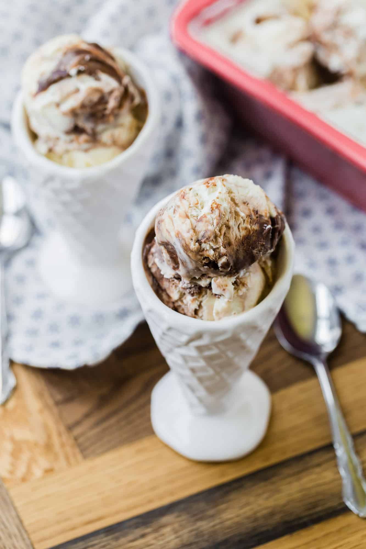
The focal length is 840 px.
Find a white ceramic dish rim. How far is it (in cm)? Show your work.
Pixel: (198, 321)
Edges: (131, 268), (280, 292)
Span in pixels = sqrt((280 - 131)^2 + (292 - 268)^2) = 151 px
Real span: about 7.0 cm
Distance = focal length * real span / span in pixels = 840 * 7.0 / 151 = 38.9 cm
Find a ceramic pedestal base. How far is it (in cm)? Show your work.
Pixel: (212, 426)
Edges: (152, 421), (268, 419)
Span in pixels = sqrt((268 - 152)^2 + (421 - 419)^2) = 116 px
Real span: about 6.8 cm
Distance = focal length * real span / span in pixels = 840 * 6.8 / 116 = 49.2 cm
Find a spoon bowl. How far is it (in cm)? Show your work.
Pixel: (308, 319)
Edges: (305, 276), (310, 361)
Span in pixels = sqrt((310 - 305)^2 + (361 - 276)^2) = 85 px
Real span: about 5.2 cm
Distance = focal length * real span / span in pixels = 840 * 5.2 / 85 = 51.4 cm
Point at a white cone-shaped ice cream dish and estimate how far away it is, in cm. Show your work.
Pixel: (210, 365)
Edges: (168, 196), (217, 460)
Span in pixels = sqrt((217 - 168)^2 + (460 - 196)^2) = 269 px
Real span: about 13.9 cm
Distance = focal length * real span / span in pixels = 840 * 13.9 / 269 = 43.4 cm
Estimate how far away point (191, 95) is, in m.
0.58
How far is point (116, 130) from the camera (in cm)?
48.3
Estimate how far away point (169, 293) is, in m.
0.39
